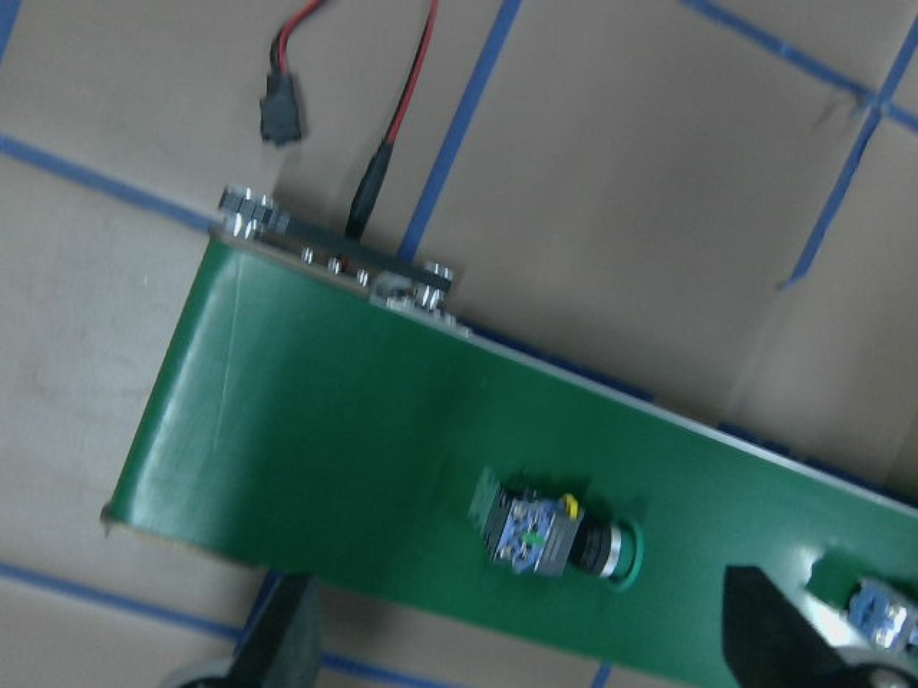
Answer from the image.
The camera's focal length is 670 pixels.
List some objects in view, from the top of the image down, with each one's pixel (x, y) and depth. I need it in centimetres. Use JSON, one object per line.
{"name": "black cable connector", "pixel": [280, 112], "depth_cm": 36.0}
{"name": "black cable connector", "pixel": [363, 202], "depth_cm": 37.9}
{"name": "green conveyor belt", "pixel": [291, 420], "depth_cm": 33.0}

